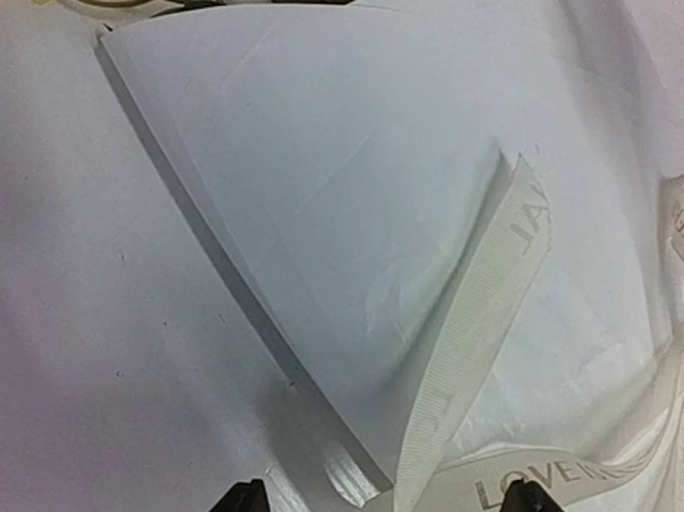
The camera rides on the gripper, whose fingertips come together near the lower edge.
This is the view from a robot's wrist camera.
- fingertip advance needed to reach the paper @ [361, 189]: 0.072 m
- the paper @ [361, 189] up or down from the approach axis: up
